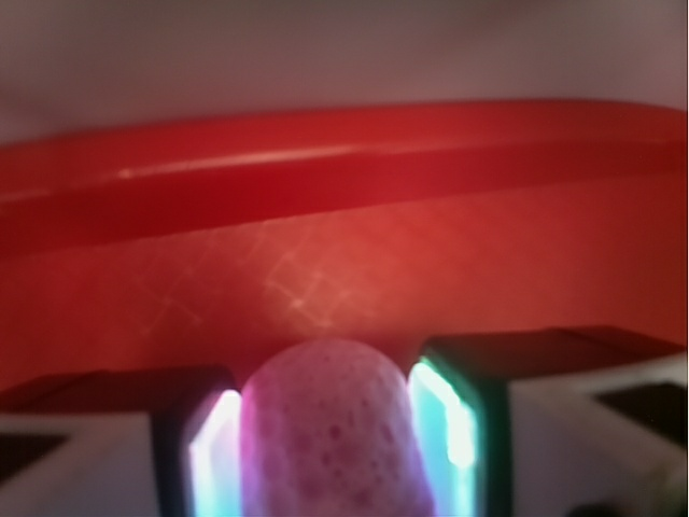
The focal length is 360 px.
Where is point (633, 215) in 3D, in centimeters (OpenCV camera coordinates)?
(10.2, -1.6, 11.0)

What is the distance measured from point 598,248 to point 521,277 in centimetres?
3.1

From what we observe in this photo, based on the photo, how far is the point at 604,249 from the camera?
10.6 cm

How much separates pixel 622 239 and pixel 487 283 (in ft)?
0.177

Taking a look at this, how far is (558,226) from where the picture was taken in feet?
0.339

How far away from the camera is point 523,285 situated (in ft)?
0.325

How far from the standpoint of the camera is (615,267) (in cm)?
10.6

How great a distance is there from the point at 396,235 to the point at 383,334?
0.085 ft

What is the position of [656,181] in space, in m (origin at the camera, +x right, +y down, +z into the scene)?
(0.116, -0.029, 0.114)

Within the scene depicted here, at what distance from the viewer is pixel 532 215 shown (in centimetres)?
10.2

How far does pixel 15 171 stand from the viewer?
0.235 feet

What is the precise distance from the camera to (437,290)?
9.4 centimetres

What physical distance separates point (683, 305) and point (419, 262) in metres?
0.103

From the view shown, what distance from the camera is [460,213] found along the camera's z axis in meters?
0.098

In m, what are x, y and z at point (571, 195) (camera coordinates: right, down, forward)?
(0.075, -0.021, 0.105)

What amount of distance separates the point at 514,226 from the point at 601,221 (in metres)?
0.034

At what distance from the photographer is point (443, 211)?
0.318 ft

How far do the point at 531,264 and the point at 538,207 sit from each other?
17 millimetres
